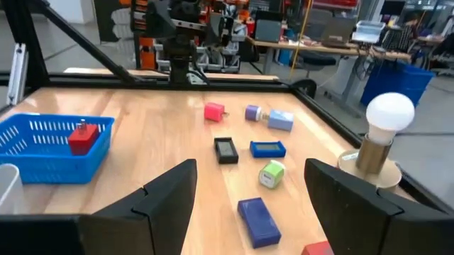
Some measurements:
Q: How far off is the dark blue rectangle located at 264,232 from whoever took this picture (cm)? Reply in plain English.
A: In this image, the depth of the dark blue rectangle located at 264,232 is roughly 26.4 centimeters.
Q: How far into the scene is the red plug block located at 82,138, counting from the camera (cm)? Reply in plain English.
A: The z-distance from the camera to the red plug block located at 82,138 is 32.1 centimeters.
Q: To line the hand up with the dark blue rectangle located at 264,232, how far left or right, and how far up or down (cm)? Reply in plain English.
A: Relative to where the gripper currently aims, the dark blue rectangle located at 264,232 lies 3.1 centimeters to the right and 15.1 centimeters down.
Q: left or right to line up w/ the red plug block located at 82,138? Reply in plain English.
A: For alignment with the red plug block located at 82,138, the direction of travel is left.
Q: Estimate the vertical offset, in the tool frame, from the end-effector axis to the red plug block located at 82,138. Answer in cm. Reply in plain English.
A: For the arm to point straight at the red plug block located at 82,138, its up/down shift in the tool frame is 7.1 centimeters down.
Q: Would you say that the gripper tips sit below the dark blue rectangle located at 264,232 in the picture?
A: No.
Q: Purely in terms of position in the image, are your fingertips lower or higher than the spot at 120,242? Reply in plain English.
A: In the image, the fingertips appear higher than the spot at 120,242.
